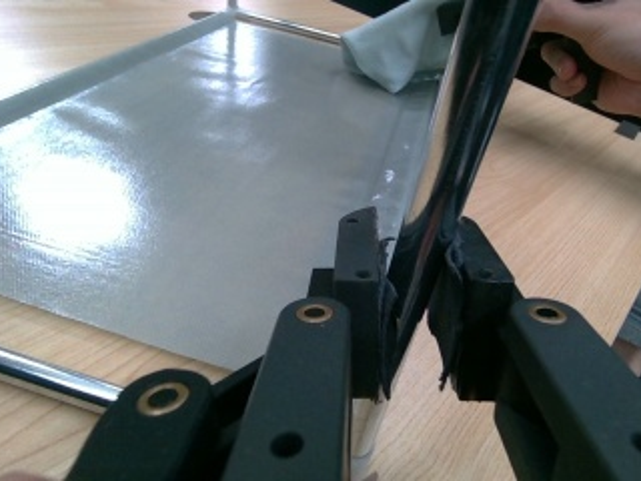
What is the distance between the camera and the chrome post at (455, 151) (cm)?
Roughly 7.5 cm.

Please tell me the depth of the spot at pixel (335, 29) as seen from the camera. I need it in cm.
Roughly 56.3 cm.

What's the z-distance of the spot at pixel (169, 239) from the camera (cm)?
Roughly 22.1 cm.

Now find how far the spot at pixel (335, 29) is from the chrome post at (455, 151). I need it in cm.
Roughly 55.2 cm.

Could you work out the distance between the spot at pixel (525, 381) and the spot at pixel (553, 41) (cm)?
Roughly 35.1 cm.

Which is the more distant of the spot at pixel (525, 381) and the spot at pixel (351, 111)?
The spot at pixel (351, 111).

How far does the spot at pixel (29, 365) sit from the spot at pixel (351, 111) (cm)?
Roughly 28.8 cm.

